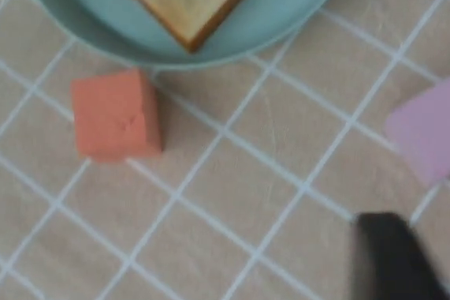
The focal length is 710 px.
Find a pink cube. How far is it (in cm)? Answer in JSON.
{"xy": [444, 129], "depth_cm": 30.5}
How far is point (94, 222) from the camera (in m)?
0.356
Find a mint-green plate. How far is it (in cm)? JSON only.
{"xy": [97, 13], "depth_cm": 38.4}
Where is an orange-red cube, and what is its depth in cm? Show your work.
Pixel: (111, 98)
Opposite edges: (74, 121), (157, 111)
Size in pixels = √((157 - 74)² + (121 - 111)²) = 84 px
Actual size ≈ 4.0 cm
Depth = focal length × actual size / size in pixels = 710 × 4.0 / 84 = 33.8 cm
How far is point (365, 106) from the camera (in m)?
0.348
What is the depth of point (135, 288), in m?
0.344
